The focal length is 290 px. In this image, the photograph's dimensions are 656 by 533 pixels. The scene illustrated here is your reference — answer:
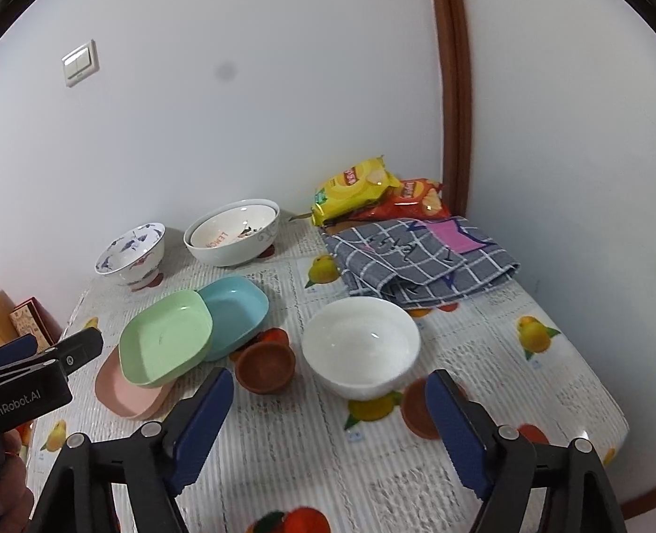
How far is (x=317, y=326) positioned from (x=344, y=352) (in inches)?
1.82

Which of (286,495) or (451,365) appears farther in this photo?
(451,365)

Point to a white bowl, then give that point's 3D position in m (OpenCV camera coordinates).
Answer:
(361,346), at (0.039, 0.094, 0.331)

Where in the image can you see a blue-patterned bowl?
(131, 255)

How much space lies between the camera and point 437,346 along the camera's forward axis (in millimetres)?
338

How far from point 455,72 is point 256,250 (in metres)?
0.601

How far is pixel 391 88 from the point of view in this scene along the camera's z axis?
56.1 centimetres

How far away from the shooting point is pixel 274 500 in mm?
208

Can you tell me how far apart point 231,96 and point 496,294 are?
2.012ft

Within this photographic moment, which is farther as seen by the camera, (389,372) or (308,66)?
(308,66)

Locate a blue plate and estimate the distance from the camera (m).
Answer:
[235,311], 0.420 m

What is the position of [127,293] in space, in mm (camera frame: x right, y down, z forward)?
(-428, 47, 510)

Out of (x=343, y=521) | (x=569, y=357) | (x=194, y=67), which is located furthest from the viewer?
(x=194, y=67)

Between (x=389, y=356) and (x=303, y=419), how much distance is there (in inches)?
4.68

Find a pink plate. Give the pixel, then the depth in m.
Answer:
[128, 396], 0.308 m

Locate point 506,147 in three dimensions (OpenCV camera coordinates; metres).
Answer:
(0.375, -0.264, 0.496)

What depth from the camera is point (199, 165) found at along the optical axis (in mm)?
562

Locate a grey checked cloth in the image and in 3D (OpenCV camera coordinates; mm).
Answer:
[422,259], at (148, -12, 438)

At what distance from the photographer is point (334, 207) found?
55.8cm

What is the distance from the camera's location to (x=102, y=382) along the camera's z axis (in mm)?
308

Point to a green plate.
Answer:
(164, 342)

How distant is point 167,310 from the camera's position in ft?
1.238

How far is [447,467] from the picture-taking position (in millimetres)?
216
